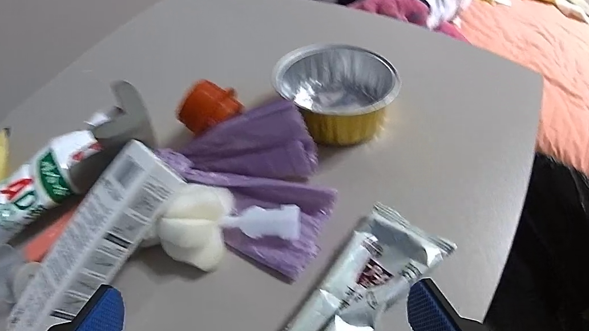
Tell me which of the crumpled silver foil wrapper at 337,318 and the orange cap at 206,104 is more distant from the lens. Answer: the orange cap
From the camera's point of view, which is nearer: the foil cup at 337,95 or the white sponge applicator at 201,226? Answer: the white sponge applicator
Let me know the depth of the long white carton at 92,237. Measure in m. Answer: 0.16 m
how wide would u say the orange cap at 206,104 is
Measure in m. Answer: 0.04 m
